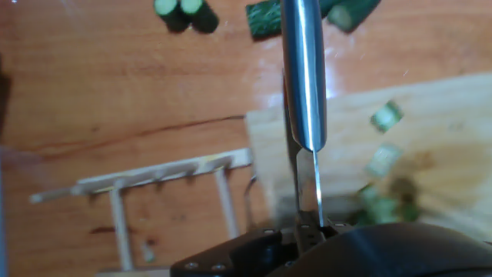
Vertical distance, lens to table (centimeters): 40.6
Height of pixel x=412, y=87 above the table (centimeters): 1.9
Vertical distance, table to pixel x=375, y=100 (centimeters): 1.7
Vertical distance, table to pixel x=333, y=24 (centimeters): 0.0
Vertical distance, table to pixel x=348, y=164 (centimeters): 1.7
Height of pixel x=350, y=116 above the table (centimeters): 1.7
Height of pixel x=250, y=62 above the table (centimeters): 0.0
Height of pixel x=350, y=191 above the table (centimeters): 1.7
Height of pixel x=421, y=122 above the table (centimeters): 2.0
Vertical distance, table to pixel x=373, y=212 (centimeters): 2.4
